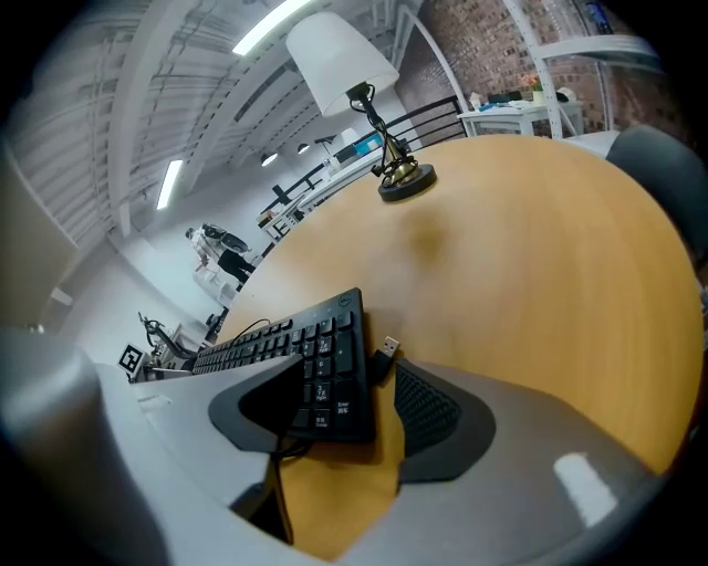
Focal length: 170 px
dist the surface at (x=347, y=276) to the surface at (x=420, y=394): 18.2 centimeters
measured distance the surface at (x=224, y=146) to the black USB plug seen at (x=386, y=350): 564.2 centimeters
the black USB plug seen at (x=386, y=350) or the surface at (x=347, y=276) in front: The black USB plug seen at (x=386, y=350)
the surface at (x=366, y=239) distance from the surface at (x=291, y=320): 18.9 centimeters
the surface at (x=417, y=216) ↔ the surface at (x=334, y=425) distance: 27.3 centimeters
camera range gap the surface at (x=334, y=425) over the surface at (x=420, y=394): 2.3 centimeters
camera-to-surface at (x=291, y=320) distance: 14.8 centimeters
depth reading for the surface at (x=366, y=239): 28.3 centimeters
